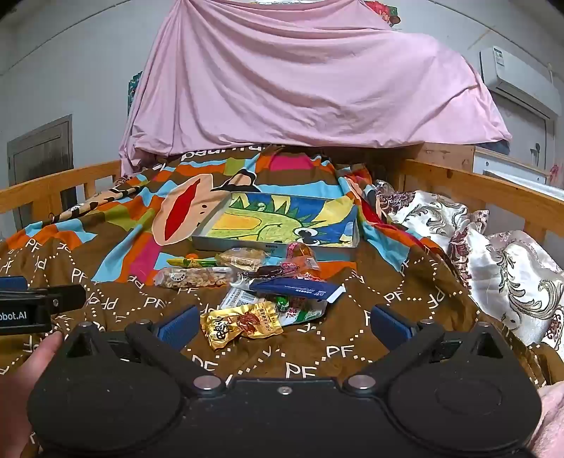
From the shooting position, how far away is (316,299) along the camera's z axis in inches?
14.11

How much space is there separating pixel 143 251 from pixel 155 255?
0.096 feet

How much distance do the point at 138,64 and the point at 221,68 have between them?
0.587 m

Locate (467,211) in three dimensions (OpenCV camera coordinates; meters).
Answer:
(0.379, -0.064, 0.452)

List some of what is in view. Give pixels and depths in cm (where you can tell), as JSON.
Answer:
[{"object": "floral quilt", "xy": [511, 268]}, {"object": "shallow grey tray", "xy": [335, 253], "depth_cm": 50.2}, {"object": "gold packet", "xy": [243, 326], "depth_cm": 31.8}, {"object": "blue packet", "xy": [300, 287], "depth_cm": 35.3}]

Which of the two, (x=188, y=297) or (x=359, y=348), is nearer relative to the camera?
(x=359, y=348)

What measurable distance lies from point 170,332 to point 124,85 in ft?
5.138

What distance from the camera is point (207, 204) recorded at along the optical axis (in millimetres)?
709

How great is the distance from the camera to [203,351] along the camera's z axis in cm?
27.9

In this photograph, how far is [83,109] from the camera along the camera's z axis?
1.081m

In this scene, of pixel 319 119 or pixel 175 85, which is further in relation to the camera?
pixel 175 85

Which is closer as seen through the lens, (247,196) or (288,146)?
(247,196)

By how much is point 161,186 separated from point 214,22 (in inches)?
33.57

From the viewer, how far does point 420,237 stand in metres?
0.463

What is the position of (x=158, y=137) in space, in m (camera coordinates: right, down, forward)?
(-0.528, -0.434, 0.941)

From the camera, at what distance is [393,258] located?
1.525 feet

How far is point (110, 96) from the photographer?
3.527 ft

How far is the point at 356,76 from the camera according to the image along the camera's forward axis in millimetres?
768
